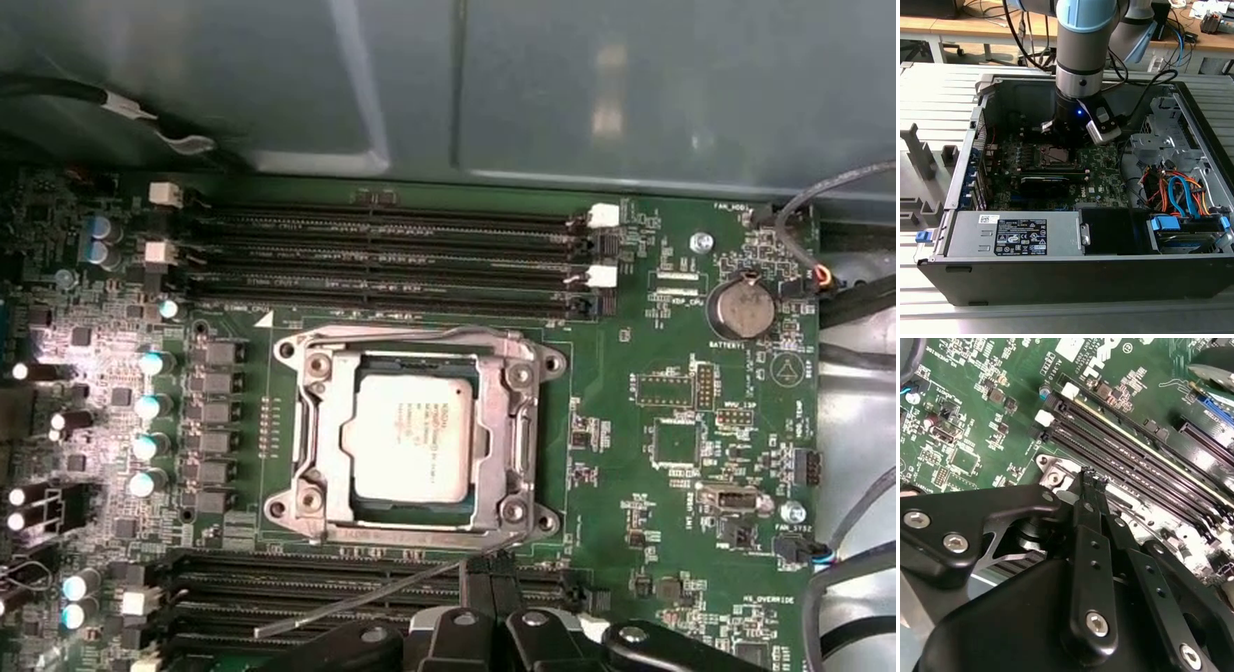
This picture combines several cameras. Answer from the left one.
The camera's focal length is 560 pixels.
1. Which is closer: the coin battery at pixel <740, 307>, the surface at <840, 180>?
The surface at <840, 180>.
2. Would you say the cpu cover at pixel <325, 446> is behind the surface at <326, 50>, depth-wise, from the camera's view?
Yes.
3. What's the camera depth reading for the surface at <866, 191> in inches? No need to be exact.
About 7 inches.
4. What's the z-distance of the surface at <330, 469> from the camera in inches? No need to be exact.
About 7 inches.
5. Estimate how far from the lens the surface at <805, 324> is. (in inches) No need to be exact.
About 8 inches.
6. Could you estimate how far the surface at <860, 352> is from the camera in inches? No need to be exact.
About 8 inches.
